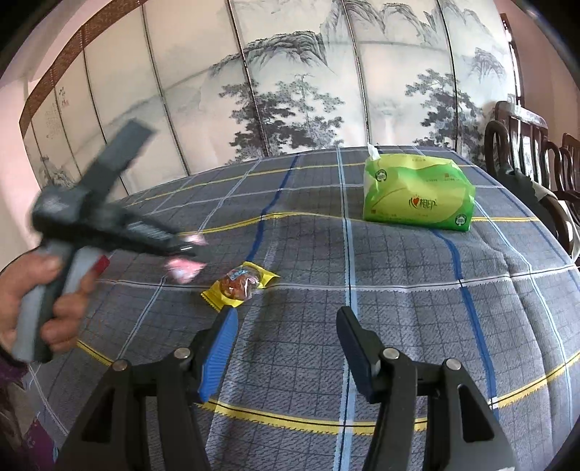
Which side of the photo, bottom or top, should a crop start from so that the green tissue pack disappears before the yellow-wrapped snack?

top

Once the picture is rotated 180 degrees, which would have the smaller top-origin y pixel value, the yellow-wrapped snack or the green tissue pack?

the yellow-wrapped snack

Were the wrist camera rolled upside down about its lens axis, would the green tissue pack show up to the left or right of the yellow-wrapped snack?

left

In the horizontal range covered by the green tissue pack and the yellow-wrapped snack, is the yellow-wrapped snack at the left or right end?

left

